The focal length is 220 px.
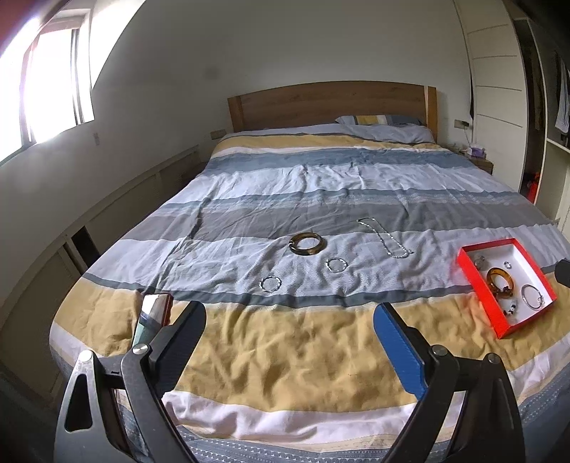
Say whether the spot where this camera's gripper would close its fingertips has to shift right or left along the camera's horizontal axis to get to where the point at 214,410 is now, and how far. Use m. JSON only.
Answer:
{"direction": "left", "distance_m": 0.098}

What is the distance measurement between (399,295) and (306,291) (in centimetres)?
16.3

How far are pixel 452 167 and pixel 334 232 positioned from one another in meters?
0.875

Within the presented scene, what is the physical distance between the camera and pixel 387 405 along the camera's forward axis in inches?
7.67

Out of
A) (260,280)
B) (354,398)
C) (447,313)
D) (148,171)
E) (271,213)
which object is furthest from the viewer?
(148,171)

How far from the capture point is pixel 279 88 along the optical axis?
1.531 meters

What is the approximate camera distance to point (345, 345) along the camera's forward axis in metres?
0.278

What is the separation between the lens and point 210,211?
693mm

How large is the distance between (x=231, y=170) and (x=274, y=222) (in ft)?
2.248

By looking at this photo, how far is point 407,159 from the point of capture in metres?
0.982

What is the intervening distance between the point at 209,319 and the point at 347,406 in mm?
260

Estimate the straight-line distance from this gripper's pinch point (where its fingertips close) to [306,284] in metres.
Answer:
0.264

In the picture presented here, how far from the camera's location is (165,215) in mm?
738

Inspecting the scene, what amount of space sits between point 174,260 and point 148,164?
1.340 m

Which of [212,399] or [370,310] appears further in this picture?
[370,310]

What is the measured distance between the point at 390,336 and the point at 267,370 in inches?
8.83

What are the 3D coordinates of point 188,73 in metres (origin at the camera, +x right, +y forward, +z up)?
(-1.001, 1.511, 1.671)

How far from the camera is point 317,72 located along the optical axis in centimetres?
142.8

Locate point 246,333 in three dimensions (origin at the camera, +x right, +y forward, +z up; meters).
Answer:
(-0.067, 0.320, -0.142)

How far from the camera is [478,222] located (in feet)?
1.473

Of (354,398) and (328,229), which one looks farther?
(328,229)

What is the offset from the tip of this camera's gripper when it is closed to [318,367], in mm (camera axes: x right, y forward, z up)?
(38, 124, -130)

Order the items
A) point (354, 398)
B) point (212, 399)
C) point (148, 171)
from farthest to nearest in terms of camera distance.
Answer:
point (148, 171) → point (212, 399) → point (354, 398)

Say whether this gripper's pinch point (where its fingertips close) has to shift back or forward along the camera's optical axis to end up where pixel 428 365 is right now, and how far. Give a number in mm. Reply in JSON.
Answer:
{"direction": "back", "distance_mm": 69}

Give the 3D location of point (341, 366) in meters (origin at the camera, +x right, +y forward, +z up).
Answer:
(0.068, 0.252, -0.163)

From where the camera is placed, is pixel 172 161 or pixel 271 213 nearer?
pixel 271 213

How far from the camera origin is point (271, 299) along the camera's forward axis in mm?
368
